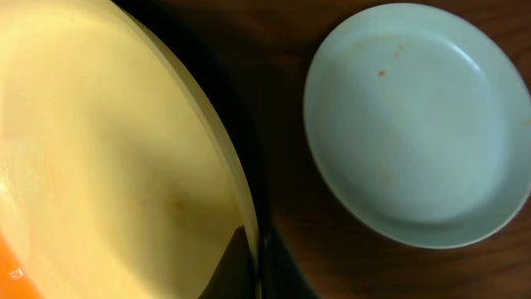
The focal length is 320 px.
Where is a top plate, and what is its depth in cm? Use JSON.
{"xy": [422, 125], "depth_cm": 25.2}
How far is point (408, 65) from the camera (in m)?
0.260
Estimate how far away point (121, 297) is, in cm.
12.5
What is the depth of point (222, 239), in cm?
10.9
